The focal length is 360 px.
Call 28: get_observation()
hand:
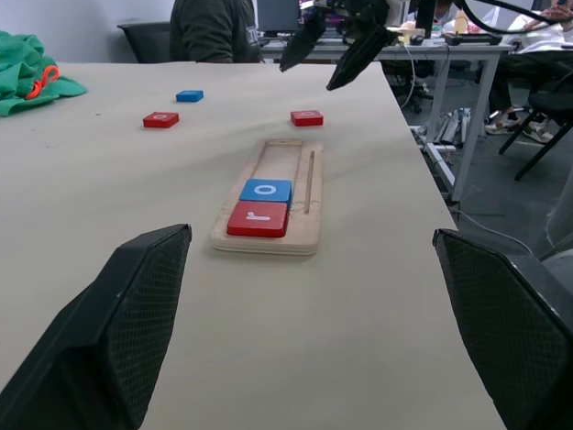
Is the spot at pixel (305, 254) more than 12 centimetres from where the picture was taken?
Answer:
yes
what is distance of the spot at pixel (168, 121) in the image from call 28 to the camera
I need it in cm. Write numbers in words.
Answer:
thirty-eight centimetres
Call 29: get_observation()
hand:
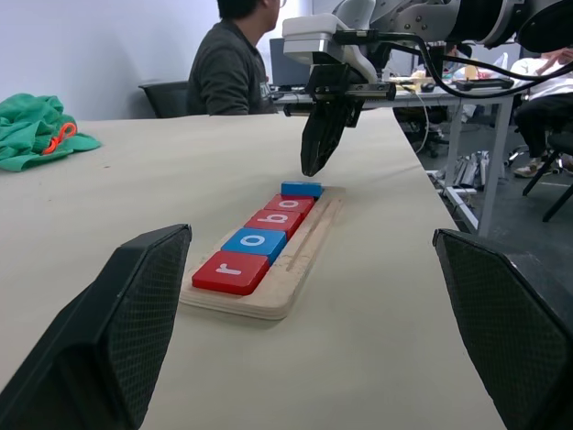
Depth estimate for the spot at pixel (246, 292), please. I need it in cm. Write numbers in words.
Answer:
seventeen centimetres
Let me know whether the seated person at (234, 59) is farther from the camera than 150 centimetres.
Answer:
no
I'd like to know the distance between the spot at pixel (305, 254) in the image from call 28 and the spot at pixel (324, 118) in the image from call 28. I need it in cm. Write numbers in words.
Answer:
twenty-five centimetres
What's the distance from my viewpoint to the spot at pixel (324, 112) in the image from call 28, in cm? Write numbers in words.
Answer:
forty-three centimetres
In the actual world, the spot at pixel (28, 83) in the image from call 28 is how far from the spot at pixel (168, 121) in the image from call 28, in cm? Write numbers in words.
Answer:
twenty-six centimetres
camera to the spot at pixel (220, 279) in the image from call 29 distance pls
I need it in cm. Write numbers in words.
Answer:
eighteen centimetres
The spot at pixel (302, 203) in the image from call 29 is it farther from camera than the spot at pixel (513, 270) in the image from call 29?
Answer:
yes
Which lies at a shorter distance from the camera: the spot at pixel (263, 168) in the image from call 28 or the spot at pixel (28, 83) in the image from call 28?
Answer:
the spot at pixel (263, 168) in the image from call 28
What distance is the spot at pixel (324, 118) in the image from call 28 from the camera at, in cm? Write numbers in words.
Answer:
forty-one centimetres
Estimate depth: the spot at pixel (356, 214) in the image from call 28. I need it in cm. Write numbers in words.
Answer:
twenty-three centimetres
